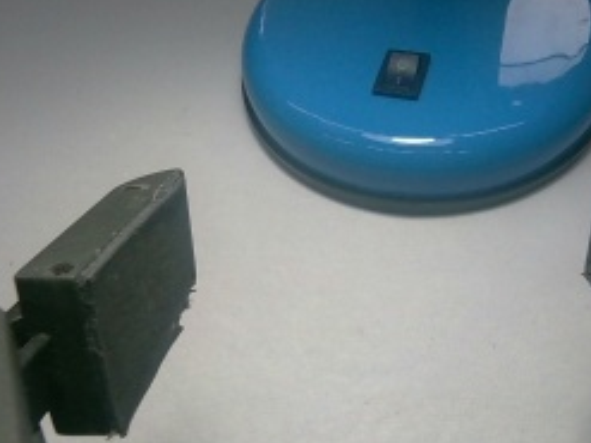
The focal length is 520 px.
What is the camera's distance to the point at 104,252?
0.074 m

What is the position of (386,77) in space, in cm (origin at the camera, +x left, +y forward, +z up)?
(-3.0, 16.9, 4.8)

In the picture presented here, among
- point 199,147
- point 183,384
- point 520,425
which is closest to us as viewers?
point 520,425

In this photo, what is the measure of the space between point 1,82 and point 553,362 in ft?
0.815

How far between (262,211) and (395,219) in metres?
0.046

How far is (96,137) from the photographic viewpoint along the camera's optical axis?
0.214 m

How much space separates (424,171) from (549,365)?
66 millimetres

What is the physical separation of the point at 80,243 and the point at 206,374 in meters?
0.087

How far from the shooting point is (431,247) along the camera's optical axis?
16.2 cm

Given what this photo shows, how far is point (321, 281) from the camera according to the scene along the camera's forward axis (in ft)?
0.534

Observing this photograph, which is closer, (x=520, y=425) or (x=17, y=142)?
(x=520, y=425)

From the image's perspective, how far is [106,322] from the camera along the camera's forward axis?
73 mm

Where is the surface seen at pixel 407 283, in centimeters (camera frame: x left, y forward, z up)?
(-3.5, 15.7, -1.9)

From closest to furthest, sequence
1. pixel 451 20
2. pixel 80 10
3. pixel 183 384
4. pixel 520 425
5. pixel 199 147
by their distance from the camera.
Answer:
pixel 520 425, pixel 183 384, pixel 451 20, pixel 199 147, pixel 80 10

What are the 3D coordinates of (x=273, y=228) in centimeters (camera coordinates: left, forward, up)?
(0.7, 17.6, -0.2)

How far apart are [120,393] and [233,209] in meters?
0.110

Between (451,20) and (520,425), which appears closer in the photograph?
(520,425)

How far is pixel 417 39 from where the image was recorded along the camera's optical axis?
0.177m

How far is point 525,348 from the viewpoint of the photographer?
14.0 centimetres

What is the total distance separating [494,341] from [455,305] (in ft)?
0.048

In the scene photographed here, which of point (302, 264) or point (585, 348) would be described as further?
point (302, 264)

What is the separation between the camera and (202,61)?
0.750ft

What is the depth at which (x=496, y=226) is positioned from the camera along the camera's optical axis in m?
0.161
